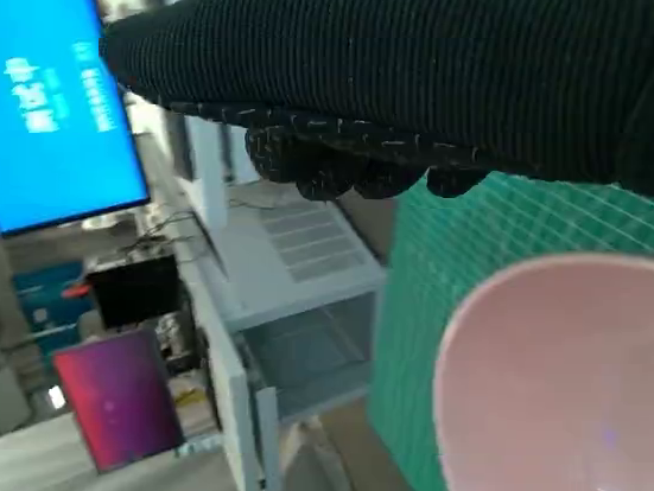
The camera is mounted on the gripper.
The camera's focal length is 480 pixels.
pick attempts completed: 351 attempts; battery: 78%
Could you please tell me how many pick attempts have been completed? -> 351 pick attempts have been completed.
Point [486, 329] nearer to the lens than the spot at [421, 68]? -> No.
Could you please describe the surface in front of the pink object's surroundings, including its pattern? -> It is a green surface marked with a grid of pale lines.
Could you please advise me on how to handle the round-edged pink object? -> Please grasp it gently by its edge and keep it steady as you lift it.
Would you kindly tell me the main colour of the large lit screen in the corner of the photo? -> Bright blue
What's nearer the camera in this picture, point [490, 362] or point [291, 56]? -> Point [291, 56], I think.
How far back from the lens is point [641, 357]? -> Depth: 18.0 cm.
